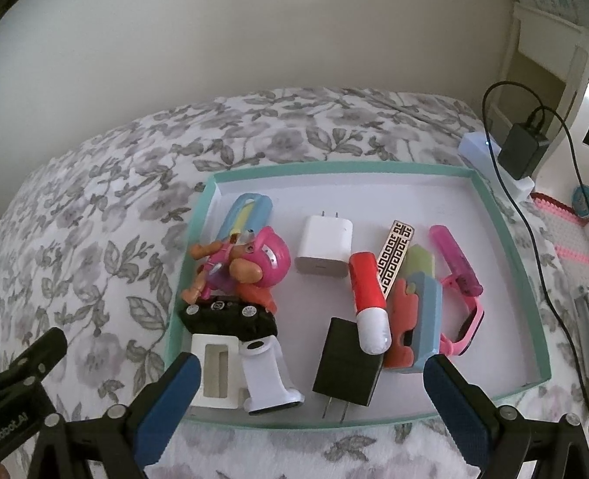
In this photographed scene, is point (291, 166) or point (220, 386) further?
point (291, 166)

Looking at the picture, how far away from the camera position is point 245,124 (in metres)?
0.383

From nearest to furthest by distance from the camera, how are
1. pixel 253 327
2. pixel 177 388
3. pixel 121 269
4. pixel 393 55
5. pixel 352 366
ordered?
pixel 177 388 → pixel 352 366 → pixel 253 327 → pixel 121 269 → pixel 393 55

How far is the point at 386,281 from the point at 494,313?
0.352 ft

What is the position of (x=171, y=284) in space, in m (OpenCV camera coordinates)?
(-0.117, 0.039, 0.232)

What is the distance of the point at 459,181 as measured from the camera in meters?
0.255

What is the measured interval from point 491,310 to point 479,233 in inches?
3.31

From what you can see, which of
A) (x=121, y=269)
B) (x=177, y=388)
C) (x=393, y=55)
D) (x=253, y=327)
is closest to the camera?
(x=177, y=388)

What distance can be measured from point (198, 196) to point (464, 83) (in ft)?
1.824

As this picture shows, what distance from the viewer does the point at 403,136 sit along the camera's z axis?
33.0cm

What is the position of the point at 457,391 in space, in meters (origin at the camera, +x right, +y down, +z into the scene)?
(0.054, 0.049, 0.066)

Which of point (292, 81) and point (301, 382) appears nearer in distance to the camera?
point (301, 382)

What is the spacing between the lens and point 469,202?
0.819 ft

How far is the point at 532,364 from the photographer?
0.457 ft

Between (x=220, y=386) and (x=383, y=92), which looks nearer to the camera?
(x=220, y=386)

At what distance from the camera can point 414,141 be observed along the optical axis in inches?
12.72

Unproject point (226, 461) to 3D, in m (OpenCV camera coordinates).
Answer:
(-0.052, 0.153, 0.137)

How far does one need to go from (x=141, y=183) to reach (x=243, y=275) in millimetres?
273

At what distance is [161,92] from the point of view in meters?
0.482

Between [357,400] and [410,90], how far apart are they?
558 millimetres

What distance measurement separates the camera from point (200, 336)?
0.167 m

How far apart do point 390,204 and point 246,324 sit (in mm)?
179

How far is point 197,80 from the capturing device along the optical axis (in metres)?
0.470
